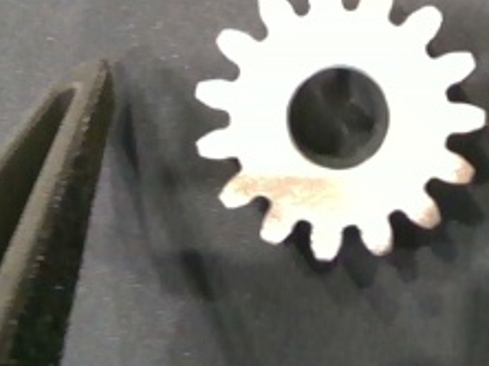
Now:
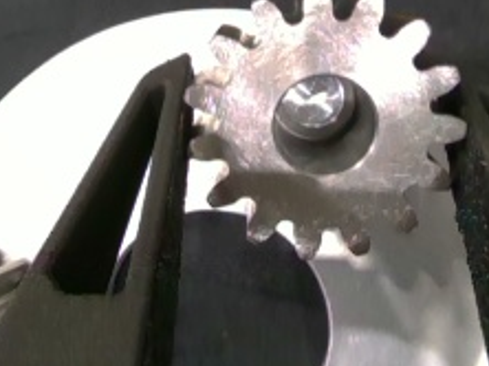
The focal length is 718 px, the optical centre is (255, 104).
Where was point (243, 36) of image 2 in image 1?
moved
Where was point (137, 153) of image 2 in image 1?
on the gripper
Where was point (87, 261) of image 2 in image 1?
on the gripper
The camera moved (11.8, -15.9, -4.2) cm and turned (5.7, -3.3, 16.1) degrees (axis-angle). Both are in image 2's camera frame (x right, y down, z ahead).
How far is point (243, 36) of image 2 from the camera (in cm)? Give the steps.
In image 1: it moved, so can't triangulate
Depth ≈ 10.5 cm
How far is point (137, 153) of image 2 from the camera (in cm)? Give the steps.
In image 1: it moves with the camera, so can't triangulate
Depth ≈ 10.5 cm
